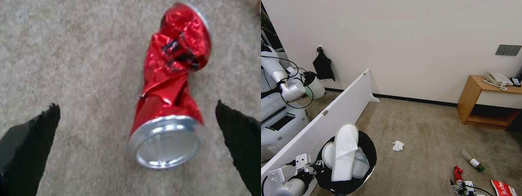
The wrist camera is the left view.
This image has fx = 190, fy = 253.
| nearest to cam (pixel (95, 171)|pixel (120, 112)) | pixel (95, 171) |
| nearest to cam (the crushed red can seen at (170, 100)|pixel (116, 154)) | crushed red can seen at (170, 100) |
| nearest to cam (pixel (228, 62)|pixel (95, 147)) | pixel (95, 147) |
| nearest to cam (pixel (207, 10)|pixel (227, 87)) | pixel (227, 87) |
